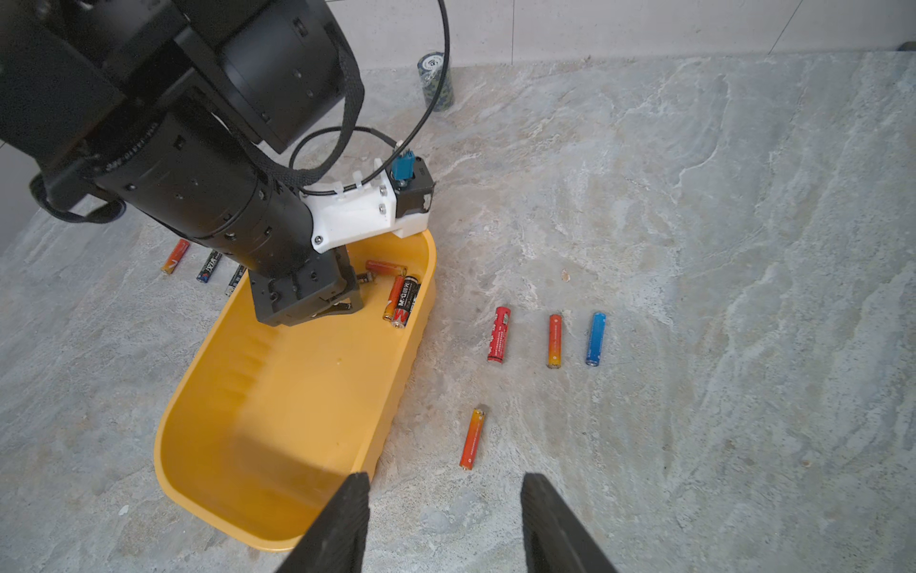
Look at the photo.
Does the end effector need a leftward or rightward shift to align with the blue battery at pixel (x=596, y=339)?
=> right
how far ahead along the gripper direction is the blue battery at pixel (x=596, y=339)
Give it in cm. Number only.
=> 16.8
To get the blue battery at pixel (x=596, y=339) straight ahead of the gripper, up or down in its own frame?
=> down
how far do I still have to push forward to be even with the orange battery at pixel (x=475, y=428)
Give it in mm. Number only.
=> 128
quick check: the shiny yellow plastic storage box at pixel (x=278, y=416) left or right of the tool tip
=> left
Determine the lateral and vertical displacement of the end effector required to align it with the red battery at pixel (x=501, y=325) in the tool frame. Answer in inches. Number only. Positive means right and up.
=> [+1.9, -2.2]
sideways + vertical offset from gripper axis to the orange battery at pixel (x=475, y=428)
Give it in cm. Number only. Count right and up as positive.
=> [+2.4, -11.2]
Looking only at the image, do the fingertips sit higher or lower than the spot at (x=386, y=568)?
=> higher
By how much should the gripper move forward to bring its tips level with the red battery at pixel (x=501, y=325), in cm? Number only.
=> 18.5
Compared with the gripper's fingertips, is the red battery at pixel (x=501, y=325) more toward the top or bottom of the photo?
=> top
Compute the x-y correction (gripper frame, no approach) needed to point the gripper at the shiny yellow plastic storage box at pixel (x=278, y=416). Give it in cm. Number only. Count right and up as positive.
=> [-15.5, -13.3]
